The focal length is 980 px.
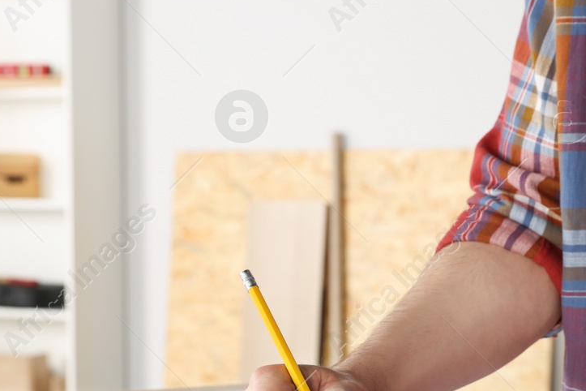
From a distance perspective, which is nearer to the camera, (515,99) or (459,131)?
(515,99)

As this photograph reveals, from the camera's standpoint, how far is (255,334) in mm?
3430

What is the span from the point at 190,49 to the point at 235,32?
23 cm

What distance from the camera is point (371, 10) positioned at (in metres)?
3.35

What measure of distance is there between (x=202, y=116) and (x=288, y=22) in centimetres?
51

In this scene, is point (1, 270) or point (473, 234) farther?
point (1, 270)

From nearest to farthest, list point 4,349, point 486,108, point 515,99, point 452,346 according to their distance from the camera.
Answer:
point 452,346 → point 515,99 → point 486,108 → point 4,349

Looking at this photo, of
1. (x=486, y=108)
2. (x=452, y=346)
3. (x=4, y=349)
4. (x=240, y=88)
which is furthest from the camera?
(x=4, y=349)

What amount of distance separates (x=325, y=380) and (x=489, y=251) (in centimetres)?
35

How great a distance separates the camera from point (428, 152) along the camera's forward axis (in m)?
3.17

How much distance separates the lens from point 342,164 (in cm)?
338

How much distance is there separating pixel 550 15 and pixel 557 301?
15.4 inches

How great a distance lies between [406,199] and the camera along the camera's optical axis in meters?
3.18

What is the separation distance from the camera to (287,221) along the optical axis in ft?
11.2

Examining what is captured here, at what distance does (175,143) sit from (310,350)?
1.08m

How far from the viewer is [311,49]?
3.51 meters

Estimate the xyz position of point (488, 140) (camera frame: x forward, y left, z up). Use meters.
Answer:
(1.41, -0.28, 0.08)

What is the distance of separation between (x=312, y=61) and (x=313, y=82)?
0.08m

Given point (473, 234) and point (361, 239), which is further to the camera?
point (361, 239)

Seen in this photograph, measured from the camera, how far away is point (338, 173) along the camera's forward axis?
3345mm

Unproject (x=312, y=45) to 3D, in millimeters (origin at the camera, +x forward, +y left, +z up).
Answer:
(3511, -73, 523)

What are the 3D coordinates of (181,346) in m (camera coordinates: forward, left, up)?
(3.65, 0.41, -0.56)

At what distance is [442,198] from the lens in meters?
3.09
